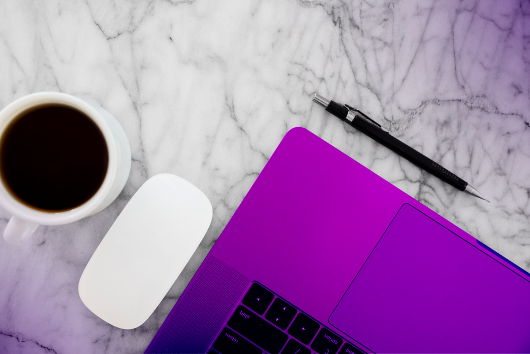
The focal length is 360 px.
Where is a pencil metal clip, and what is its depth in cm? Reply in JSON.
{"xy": [365, 117], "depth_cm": 28.3}
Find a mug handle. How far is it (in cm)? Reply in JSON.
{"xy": [18, 230], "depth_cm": 20.8}
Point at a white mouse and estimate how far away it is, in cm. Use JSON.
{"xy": [144, 250], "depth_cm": 24.5}
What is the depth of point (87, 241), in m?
0.28
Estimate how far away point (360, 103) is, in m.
0.29
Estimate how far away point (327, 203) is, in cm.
25.0
